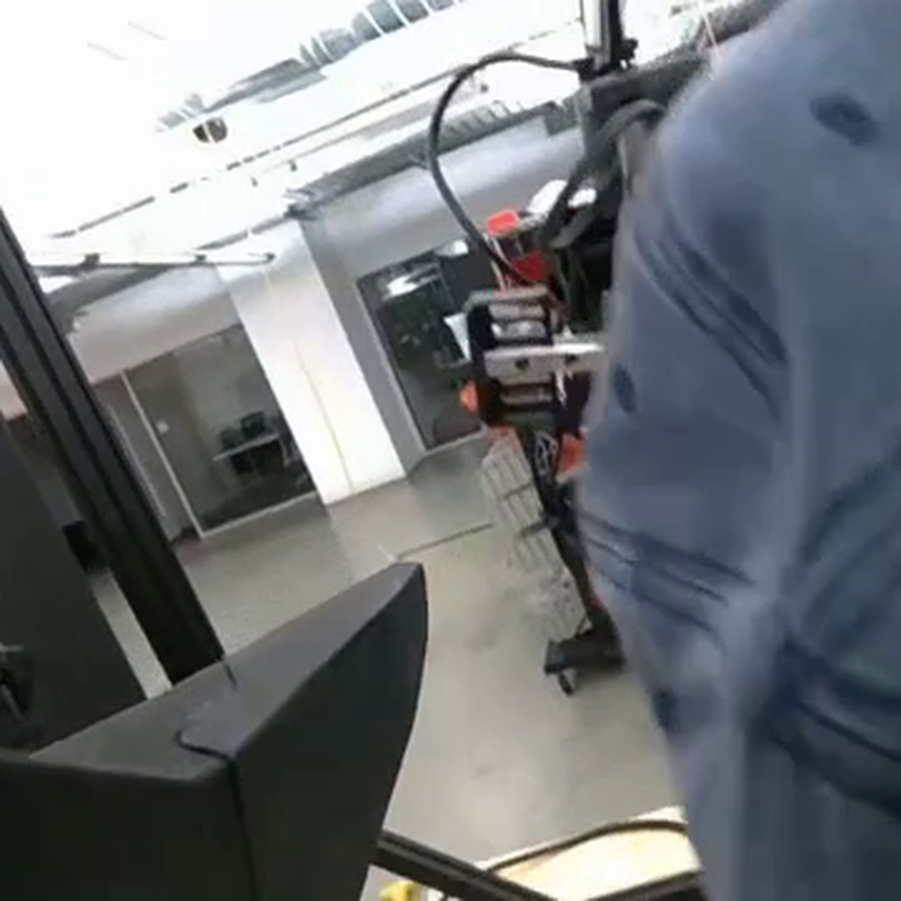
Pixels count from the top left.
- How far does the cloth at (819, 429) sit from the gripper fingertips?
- Looks like 0.04 meters.
